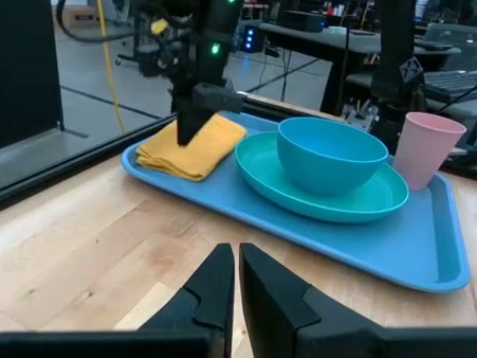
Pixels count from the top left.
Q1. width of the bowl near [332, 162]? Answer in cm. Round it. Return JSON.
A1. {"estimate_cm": 12}

